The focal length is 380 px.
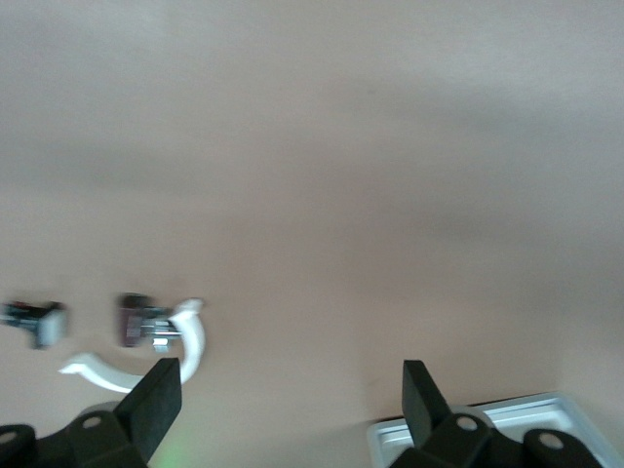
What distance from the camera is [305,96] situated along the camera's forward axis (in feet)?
1.184

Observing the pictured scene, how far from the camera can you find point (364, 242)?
17.00 inches

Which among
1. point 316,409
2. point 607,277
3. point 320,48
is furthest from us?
point 316,409

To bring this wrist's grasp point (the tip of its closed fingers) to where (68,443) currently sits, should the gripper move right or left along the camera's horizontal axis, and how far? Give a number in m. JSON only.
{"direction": "left", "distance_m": 0.053}

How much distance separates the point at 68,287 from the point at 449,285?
0.458 meters

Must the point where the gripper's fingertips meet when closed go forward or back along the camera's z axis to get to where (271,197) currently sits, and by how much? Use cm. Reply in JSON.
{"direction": "forward", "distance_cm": 24.0}

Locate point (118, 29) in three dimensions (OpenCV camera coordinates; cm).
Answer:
(-17.4, -18.4, 33.1)

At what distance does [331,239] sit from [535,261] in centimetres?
24.9

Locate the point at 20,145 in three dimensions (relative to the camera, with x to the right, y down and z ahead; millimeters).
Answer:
(-292, -92, 372)

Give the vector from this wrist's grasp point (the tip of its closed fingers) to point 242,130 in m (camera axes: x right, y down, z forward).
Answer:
(-0.062, -0.169, 0.208)

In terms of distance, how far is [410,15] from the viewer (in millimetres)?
334

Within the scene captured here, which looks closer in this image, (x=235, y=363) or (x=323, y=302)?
(x=323, y=302)

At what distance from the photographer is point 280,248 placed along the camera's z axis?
431 mm

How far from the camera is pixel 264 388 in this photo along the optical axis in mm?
527

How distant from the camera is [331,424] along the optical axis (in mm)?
565

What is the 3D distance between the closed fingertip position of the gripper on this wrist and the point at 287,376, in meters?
0.378

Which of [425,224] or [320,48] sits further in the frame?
[425,224]

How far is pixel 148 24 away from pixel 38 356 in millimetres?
434

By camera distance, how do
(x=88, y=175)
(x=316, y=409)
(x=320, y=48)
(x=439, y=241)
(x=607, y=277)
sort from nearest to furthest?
(x=320, y=48)
(x=88, y=175)
(x=439, y=241)
(x=607, y=277)
(x=316, y=409)

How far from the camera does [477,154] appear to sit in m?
0.391

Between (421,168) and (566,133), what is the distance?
15.1 centimetres

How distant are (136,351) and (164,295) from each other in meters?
0.100

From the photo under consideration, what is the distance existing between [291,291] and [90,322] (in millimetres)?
255

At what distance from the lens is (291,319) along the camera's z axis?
47.6cm

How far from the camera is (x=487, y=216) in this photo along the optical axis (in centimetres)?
42.3

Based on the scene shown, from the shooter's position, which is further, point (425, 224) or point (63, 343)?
point (63, 343)

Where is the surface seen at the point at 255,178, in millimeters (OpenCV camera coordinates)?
(-62, -62, 395)
